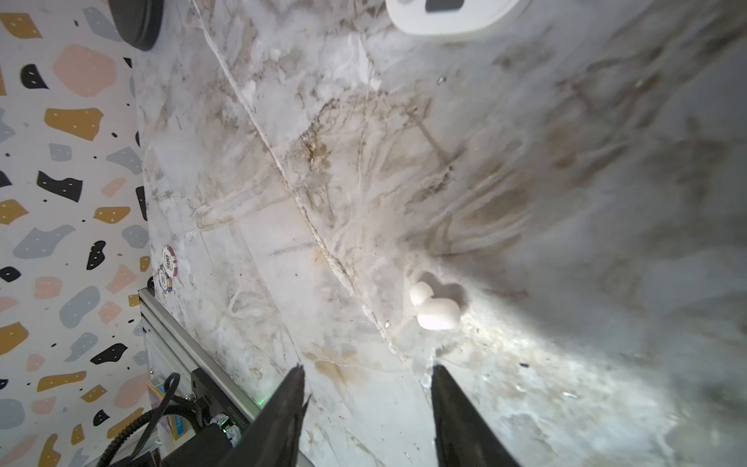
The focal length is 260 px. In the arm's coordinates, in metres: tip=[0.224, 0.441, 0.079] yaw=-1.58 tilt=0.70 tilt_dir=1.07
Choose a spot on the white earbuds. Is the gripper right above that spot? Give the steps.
White earbuds: at (439, 314)
Spot straight below the gripper: (430, 322)
Offset right in the image ≈ 0.004 m
Offset up in the image ≈ 0.005 m
Image right, in the arm's axes = (cos(yaw), sin(yaw)) = (cos(-1.58), sin(-1.58)) = (-0.009, -1.000)
Image up, in the arm's axes = (-sin(yaw), cos(yaw)) = (1.000, -0.009)
Move = offset right · image right + offset up · image up = 0.004 · (-0.009, -1.000) + 0.005 · (1.000, -0.009) = (0.005, -0.004) m
New position = tip + move = (0.224, 0.441) + (0.005, -0.004) = (0.229, 0.437) m
Length of the move = √(0.005² + (-0.004)²) = 0.006 m
Lined up (within 0.02 m)? 0.006 < 0.02, so yes
